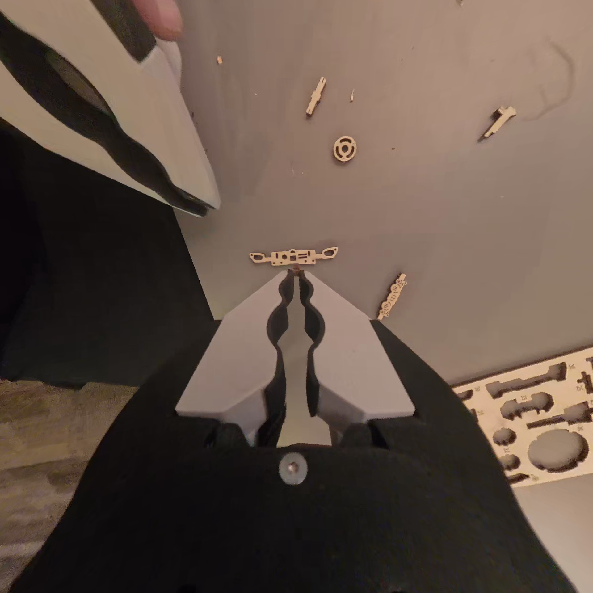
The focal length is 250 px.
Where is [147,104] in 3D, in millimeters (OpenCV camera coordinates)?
(-51, -66, 85)

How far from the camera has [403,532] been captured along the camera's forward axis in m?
0.042

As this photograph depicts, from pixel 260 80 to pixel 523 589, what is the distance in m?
0.203

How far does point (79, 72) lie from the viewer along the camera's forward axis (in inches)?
3.04

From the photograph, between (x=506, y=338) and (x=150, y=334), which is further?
(x=150, y=334)

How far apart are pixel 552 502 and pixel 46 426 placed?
172.5 centimetres

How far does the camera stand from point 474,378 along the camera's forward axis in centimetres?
16.6

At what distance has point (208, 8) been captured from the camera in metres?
0.137

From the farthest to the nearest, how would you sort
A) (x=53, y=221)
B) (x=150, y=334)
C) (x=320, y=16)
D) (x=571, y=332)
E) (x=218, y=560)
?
(x=150, y=334) → (x=53, y=221) → (x=571, y=332) → (x=320, y=16) → (x=218, y=560)

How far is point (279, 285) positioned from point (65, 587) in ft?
0.315

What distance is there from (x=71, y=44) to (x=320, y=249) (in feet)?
0.415

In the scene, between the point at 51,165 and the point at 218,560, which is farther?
the point at 51,165

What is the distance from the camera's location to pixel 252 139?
14.9 centimetres

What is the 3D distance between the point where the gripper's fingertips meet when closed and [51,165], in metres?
0.182

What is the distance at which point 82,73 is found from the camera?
77 mm

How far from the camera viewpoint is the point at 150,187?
0.112m

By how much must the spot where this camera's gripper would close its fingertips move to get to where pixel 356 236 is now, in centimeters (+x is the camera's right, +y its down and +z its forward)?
(3.7, -2.2, 0.3)

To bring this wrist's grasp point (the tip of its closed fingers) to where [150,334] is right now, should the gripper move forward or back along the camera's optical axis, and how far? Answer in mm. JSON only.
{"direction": "forward", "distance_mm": 64}

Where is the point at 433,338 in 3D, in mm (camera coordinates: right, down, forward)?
(90, 27, 163)

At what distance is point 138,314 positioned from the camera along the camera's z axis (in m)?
0.205

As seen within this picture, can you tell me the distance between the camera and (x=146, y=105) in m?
0.085

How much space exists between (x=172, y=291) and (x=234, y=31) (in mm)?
163

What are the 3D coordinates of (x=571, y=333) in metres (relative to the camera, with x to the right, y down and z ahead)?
(0.168, 0.022, 0.152)

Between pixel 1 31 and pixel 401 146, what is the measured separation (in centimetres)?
16.2

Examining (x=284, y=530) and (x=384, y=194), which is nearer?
(x=284, y=530)

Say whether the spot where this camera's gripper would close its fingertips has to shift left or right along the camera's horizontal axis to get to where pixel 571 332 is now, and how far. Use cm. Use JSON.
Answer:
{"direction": "right", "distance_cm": 16.7}

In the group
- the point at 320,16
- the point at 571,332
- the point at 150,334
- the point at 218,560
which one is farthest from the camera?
the point at 150,334
